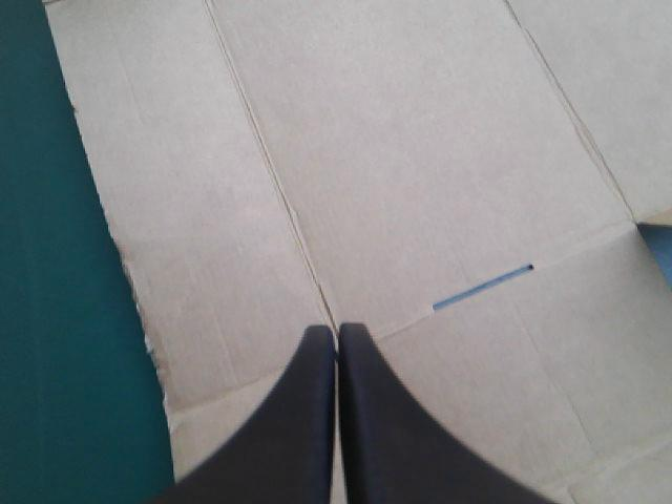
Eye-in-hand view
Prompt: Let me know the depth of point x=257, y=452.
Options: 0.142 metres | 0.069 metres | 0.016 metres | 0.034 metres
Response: 0.069 metres

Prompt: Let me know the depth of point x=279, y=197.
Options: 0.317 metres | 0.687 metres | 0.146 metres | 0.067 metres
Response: 0.317 metres

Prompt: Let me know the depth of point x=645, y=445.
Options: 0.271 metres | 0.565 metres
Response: 0.271 metres

